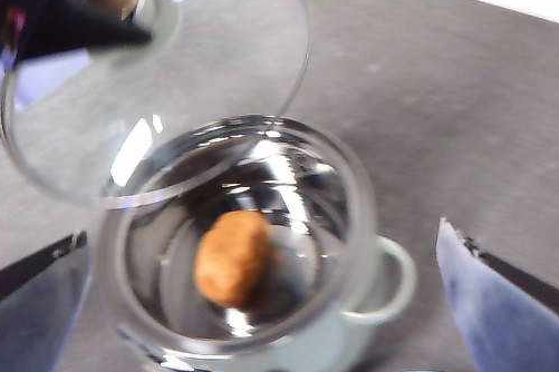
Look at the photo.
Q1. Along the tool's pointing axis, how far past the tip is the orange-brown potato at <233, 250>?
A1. 25.7 centimetres

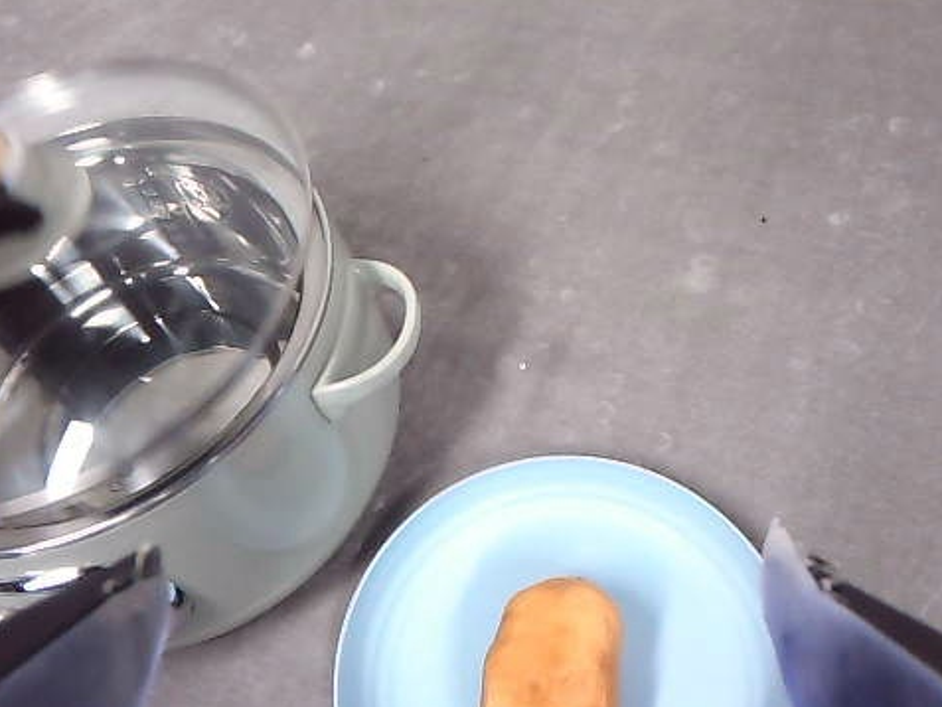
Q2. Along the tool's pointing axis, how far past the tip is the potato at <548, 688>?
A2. 16.7 centimetres

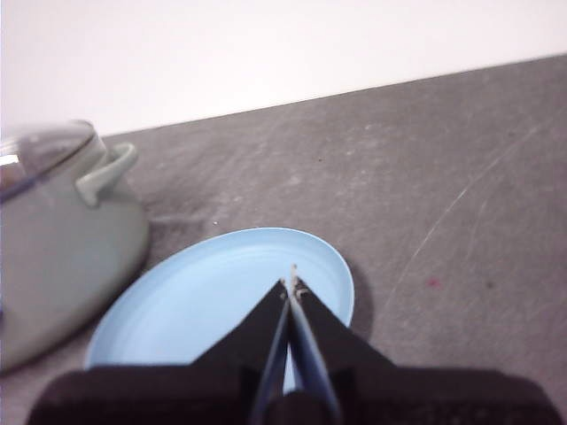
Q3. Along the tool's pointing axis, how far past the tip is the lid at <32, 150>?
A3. 32.0 centimetres

